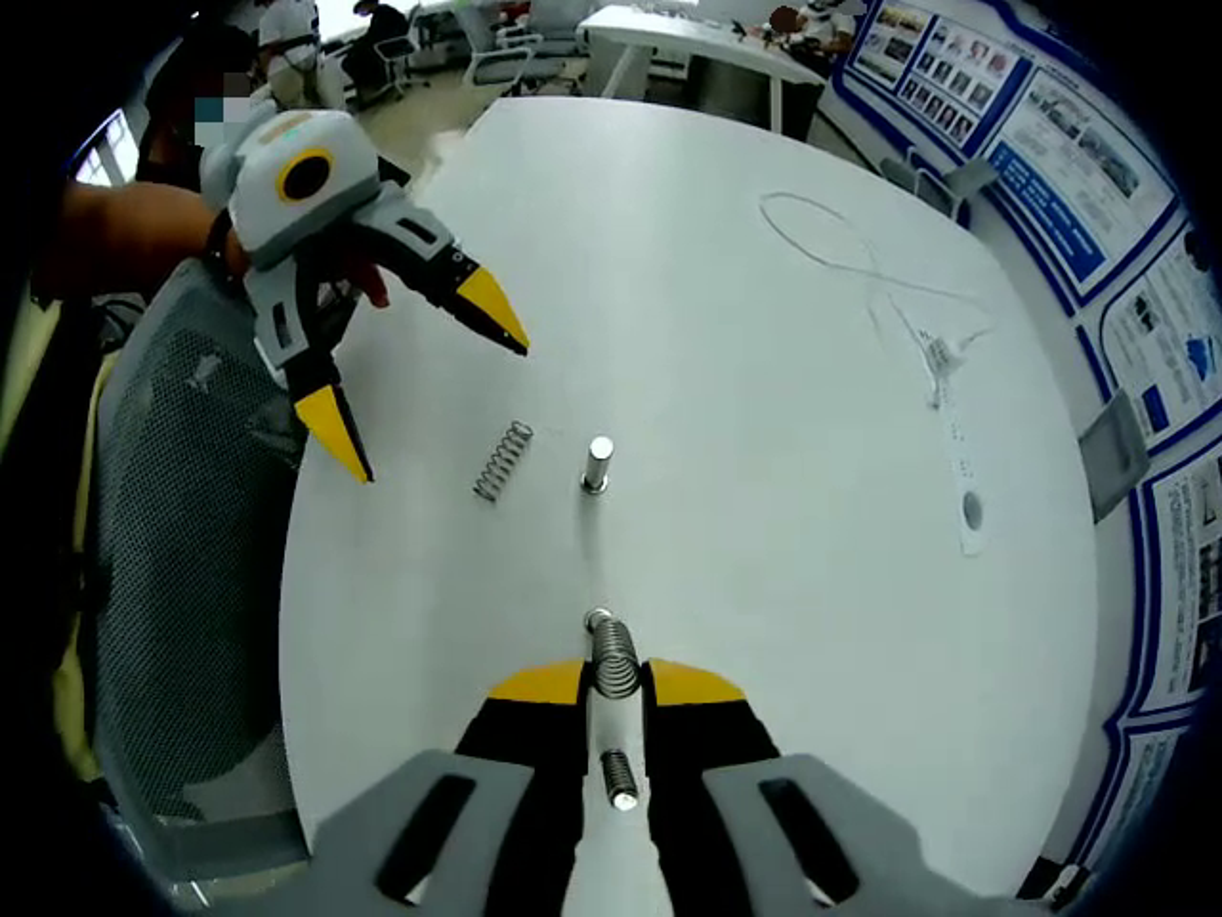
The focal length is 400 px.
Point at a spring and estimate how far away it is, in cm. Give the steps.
Position in the image: (499, 467)
Opposite edges: (481, 497), (524, 425)
Size in the image = √((524 − 481)² + (497 − 425)²) = 84 px
Physical size ≈ 5.4 cm
Depth = focal length × physical size ÷ size in the image = 400 × 5.4 ÷ 84 = 25.7 cm
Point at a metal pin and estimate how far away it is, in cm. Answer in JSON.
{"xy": [600, 447], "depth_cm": 20.0}
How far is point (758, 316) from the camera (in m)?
0.32
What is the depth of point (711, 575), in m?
0.24
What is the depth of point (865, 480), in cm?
28.2
